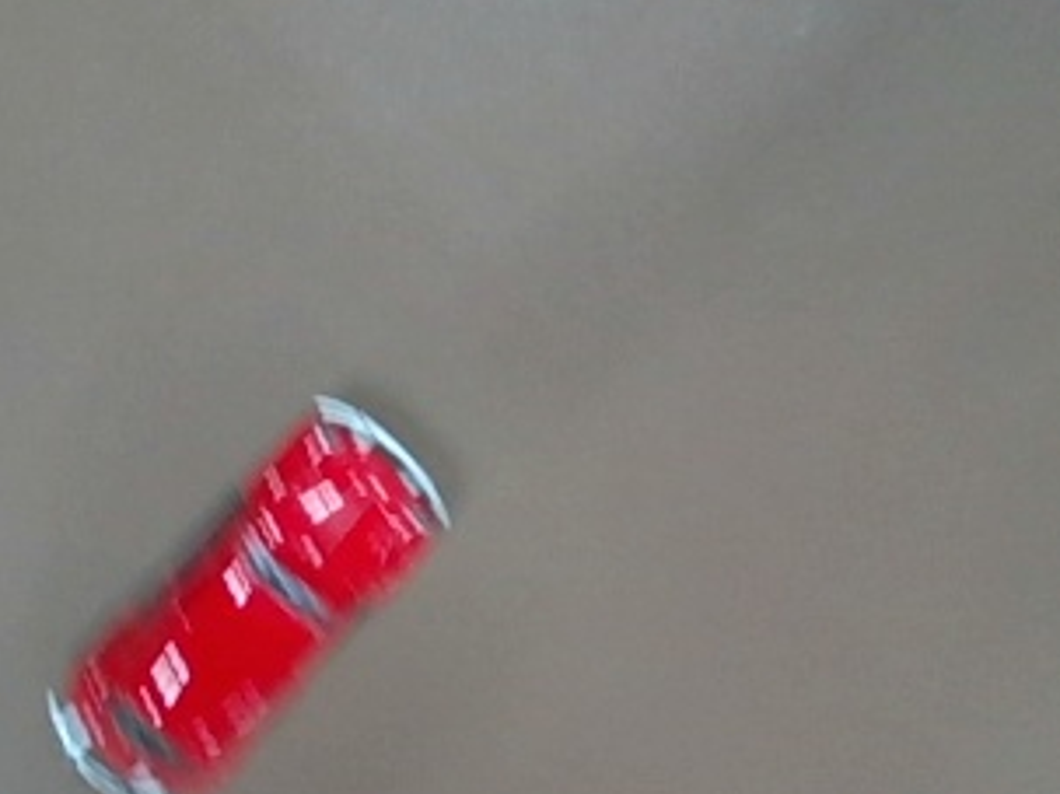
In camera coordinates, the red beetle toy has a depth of 348mm.
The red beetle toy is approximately 42mm in width.
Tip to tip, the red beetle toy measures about 121mm.
